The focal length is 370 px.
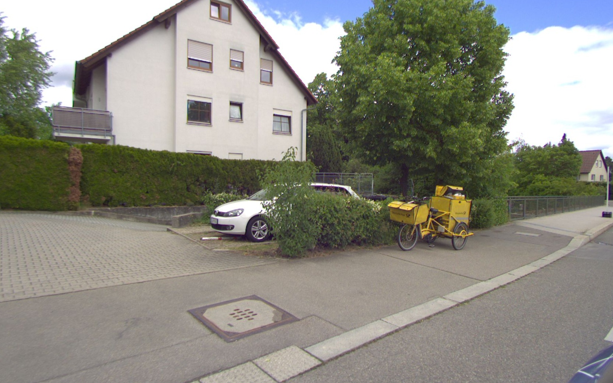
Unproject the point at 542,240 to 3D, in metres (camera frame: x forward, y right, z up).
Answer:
(11.28, 7.12, -1.43)

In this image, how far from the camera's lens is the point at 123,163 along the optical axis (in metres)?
14.4

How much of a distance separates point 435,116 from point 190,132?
12.4m

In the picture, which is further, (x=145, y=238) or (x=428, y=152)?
(x=428, y=152)

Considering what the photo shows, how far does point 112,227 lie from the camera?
1022cm

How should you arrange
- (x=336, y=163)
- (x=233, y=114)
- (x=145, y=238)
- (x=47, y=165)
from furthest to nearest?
(x=336, y=163) > (x=233, y=114) > (x=47, y=165) > (x=145, y=238)

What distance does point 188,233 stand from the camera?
32.0ft

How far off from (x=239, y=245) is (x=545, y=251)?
25.0ft

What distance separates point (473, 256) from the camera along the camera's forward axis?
8216mm

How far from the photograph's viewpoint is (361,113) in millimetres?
10405

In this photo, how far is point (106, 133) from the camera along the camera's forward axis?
1600 cm

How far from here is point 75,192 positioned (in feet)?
42.8

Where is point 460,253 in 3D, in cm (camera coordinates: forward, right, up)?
(845, 350, -135)

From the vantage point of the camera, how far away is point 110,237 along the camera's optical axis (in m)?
8.36

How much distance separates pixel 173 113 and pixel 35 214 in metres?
8.20

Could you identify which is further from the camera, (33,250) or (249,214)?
(249,214)

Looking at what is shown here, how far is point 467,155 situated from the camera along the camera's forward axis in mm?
11126

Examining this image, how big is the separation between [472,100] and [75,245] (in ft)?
41.0

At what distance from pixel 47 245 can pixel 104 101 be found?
12.7m

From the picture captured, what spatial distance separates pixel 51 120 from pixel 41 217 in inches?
223

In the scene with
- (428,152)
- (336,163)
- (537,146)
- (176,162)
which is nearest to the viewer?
(428,152)

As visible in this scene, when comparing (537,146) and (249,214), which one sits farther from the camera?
(537,146)

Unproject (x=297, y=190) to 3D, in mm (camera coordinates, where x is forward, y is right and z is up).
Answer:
(6837, -177, 7)
